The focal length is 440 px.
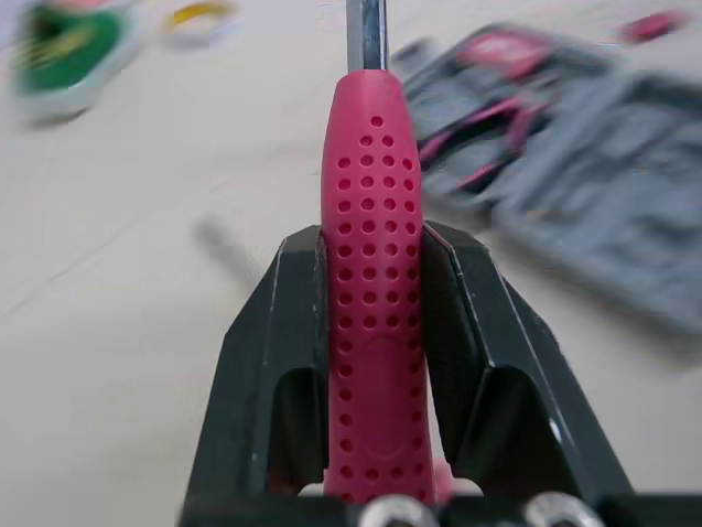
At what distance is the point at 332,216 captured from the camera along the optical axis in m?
0.084

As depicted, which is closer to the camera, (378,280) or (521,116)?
(378,280)

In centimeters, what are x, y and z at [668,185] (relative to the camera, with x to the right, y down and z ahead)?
(20.4, -5.0, 27.5)

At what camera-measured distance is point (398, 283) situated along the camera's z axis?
0.270 ft

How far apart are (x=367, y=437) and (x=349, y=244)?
0.120 ft

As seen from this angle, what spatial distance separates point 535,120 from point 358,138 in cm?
27.5

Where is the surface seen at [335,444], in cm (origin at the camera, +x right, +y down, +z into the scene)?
(-0.3, 3.5, 8.3)

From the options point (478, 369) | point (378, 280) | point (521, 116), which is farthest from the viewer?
point (521, 116)

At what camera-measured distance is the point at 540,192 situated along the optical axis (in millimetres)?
282

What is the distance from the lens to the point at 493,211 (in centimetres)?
27.6

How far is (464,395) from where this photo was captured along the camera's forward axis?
6.1cm

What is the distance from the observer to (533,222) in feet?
0.872

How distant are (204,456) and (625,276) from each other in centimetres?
24.4

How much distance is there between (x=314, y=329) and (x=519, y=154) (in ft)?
0.933

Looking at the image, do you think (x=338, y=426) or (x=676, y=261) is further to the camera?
(x=676, y=261)

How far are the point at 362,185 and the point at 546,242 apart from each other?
8.01 inches

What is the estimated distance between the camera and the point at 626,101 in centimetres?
32.3

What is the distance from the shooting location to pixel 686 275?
230 millimetres

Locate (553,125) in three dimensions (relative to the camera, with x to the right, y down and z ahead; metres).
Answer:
(0.147, -0.101, 0.313)

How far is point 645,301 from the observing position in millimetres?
220

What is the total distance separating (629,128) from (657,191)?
65 mm

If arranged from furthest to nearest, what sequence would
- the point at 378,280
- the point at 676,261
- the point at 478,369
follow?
the point at 676,261 → the point at 378,280 → the point at 478,369

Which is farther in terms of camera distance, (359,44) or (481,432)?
(359,44)
